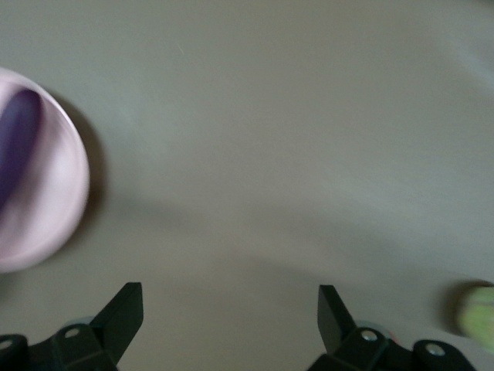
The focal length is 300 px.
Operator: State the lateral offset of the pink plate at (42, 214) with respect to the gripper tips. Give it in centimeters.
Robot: 21.1 centimeters left
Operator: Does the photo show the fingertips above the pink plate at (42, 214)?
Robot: no
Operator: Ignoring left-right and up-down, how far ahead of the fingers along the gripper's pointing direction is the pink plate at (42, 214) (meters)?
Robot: 0.154 meters
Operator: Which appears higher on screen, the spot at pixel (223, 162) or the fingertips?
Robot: the spot at pixel (223, 162)
